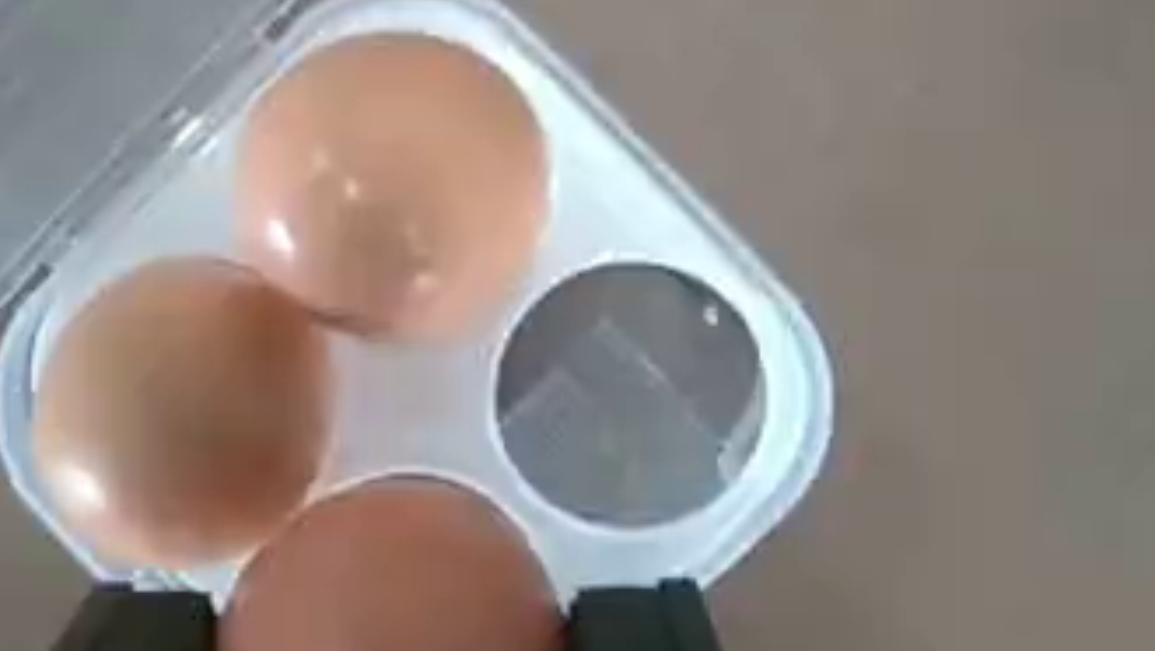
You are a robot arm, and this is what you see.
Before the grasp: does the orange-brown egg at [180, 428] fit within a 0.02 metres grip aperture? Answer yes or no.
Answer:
No.
